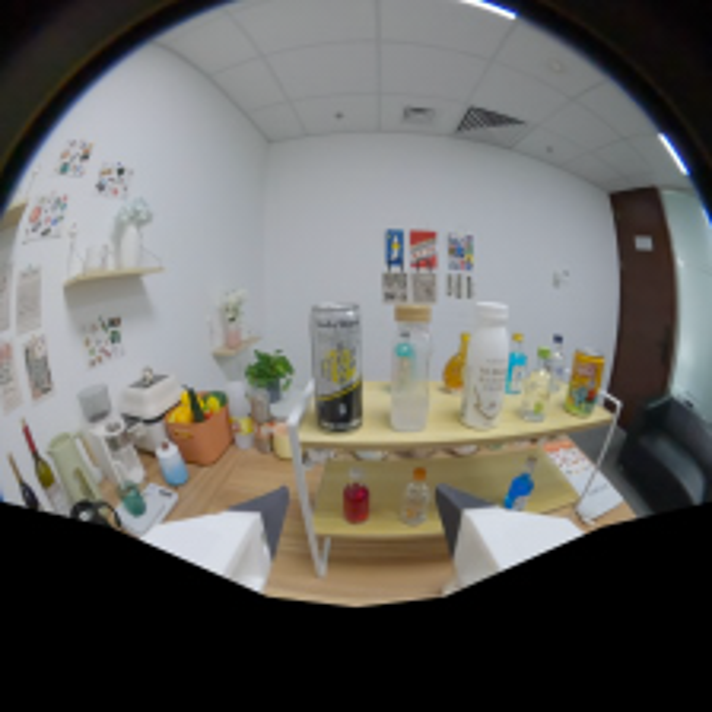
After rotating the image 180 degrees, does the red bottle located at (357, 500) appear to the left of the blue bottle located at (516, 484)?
no
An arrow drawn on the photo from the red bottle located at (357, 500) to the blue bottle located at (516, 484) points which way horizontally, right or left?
right
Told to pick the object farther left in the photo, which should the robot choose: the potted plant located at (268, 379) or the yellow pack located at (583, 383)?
the potted plant
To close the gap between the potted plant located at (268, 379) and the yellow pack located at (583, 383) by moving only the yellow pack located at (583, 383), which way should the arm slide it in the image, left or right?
left
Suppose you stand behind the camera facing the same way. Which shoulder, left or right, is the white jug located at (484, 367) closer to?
right
